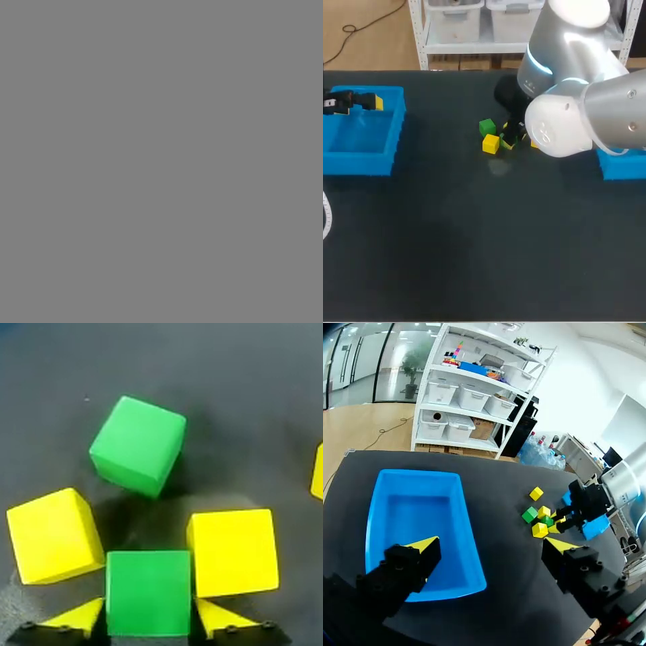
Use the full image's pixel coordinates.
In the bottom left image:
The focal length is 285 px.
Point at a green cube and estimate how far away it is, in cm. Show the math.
Location: (147, 594)
Opposite edges: (106, 593), (192, 593)
Size in pixels = 192 - 106 = 86 px
True size: about 2.9 cm
Depth = focal length * true size / size in pixels = 285 * 2.9 / 86 = 9.6 cm
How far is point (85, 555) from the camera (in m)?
0.095
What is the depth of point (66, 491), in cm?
10.1
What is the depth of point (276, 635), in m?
0.074
